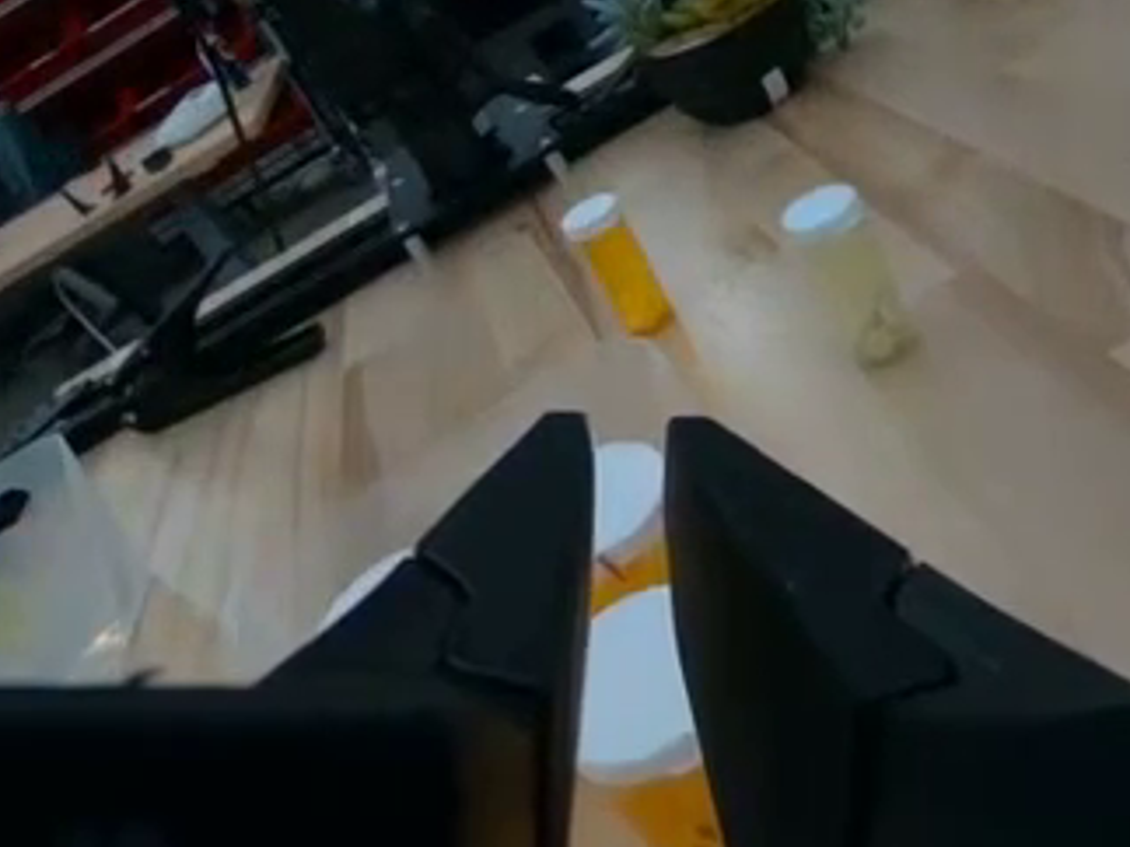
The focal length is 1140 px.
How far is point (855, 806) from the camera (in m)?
0.06
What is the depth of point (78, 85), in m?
3.60
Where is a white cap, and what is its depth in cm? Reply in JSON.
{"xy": [641, 736], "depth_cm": 21.6}
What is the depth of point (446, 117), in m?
0.74
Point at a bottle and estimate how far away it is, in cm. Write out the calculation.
Pixel: (592, 222)
Endpoints: (583, 200), (651, 335)
Span in pixels = √((651 − 583)² + (335 − 200)²) = 151 px
Physical span ≈ 6.6 cm
Depth = focal length × physical span ÷ span in pixels = 1140 × 6.6 ÷ 151 = 49.8 cm
